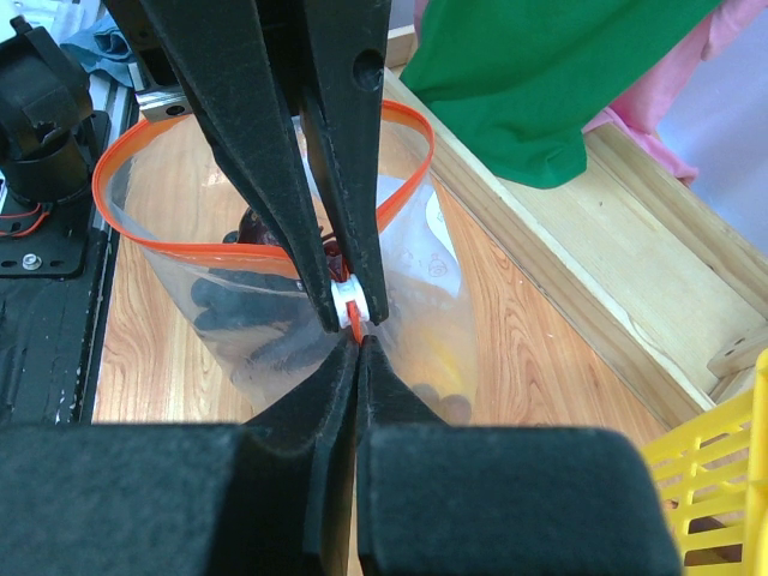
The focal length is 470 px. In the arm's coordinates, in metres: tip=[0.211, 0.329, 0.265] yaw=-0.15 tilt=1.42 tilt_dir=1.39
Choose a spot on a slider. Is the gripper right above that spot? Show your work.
Slider: pixel (346, 294)
Where the gripper would land: (293, 477)
Offset right in the image ≈ -0.007 m (measured in the arm's xy plane; from this camera angle, the point appears right of the landing spot)
Offset up in the image ≈ 0.010 m
Image right, in the arm's axes = (cos(yaw), sin(yaw)) = (cos(-0.15), sin(-0.15)) = (0.989, -0.149)
Image up, in the arm's axes = (-sin(yaw), cos(yaw)) = (0.149, 0.989)
Move = offset right · image right + offset up · image up = -0.007 · (0.989, -0.149) + 0.010 · (0.149, 0.989) = (-0.005, 0.011) m
Goal = tip + move = (0.211, 0.329) + (-0.005, 0.011) = (0.206, 0.340) m
Length of the move = √((-0.005)² + 0.011²) = 0.012 m
Lined up (within 0.02 m)? 0.012 < 0.02, so yes
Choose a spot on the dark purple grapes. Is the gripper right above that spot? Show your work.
Dark purple grapes: pixel (251, 318)
Where the gripper would land: (293, 477)
Offset right in the image ≈ -0.038 m
Offset up in the image ≈ 0.029 m
Image right, in the arm's axes = (cos(yaw), sin(yaw)) = (cos(-0.15), sin(-0.15)) = (0.989, -0.149)
Image up, in the arm's axes = (-sin(yaw), cos(yaw)) = (0.149, 0.989)
Move = offset right · image right + offset up · image up = -0.038 · (0.989, -0.149) + 0.029 · (0.149, 0.989) = (-0.033, 0.034) m
Goal = tip + move = (0.211, 0.329) + (-0.033, 0.034) = (0.178, 0.363) m
Length of the move = √((-0.033)² + 0.034²) = 0.047 m
Lined up (within 0.02 m)? 0.047 ≥ 0.02, so no
